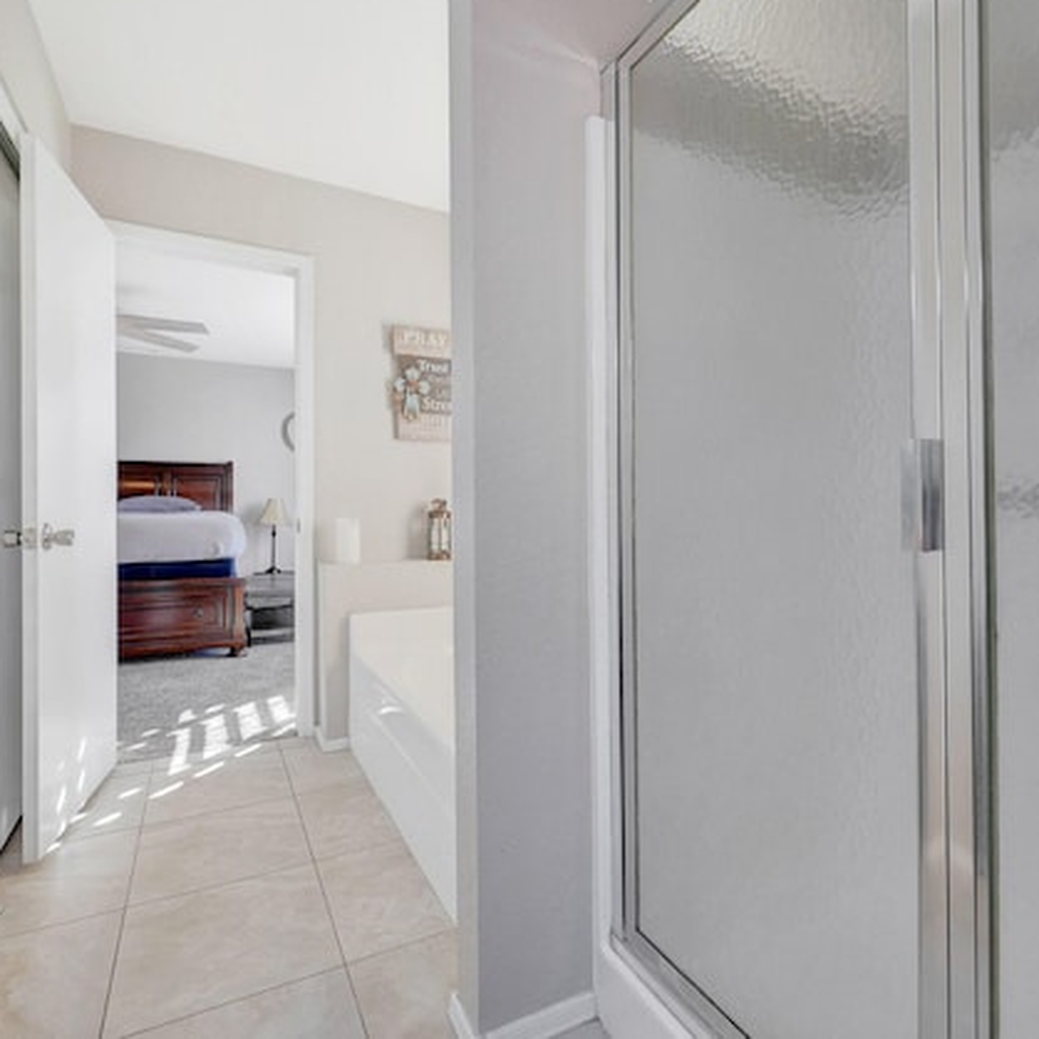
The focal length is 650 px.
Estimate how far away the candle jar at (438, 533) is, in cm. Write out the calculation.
Endpoints: (438, 498), (438, 560)
Actual size ≈ 30.1 cm
Size in pixels = 560 - 498 = 62 px
Depth = focal length × actual size / size in pixels = 650 × 30.1 / 62 = 315.6 cm
